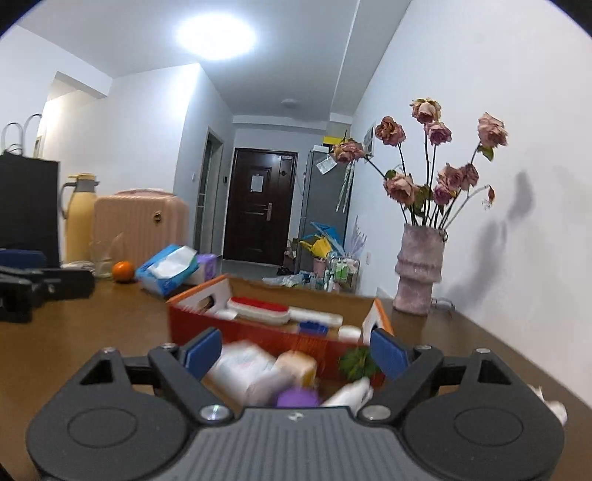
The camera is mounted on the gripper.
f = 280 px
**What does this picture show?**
It shows a black gripper with blue pads in front of a table holding a box of items, a vase of flowers and other household objects.

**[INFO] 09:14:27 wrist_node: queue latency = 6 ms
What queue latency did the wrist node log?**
The wrist node logged a queue latency of 6 ms.

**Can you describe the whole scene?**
A black gripper with blue pads reaches over a brown table in a white-walled room. On the table are an open red box with items in and around it, a pinkish vase of dried-looking flowers, a tan case and a yellow jug. A dark door stands at the far end of the room under a bright ceiling light.

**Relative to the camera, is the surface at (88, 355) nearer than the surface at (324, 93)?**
yes

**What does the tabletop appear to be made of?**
The tabletop appears to be made of brown wood or a wood-look material.

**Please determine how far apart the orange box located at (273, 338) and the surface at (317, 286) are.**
about 238.5 centimeters

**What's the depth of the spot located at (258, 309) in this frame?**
about 53.7 centimeters

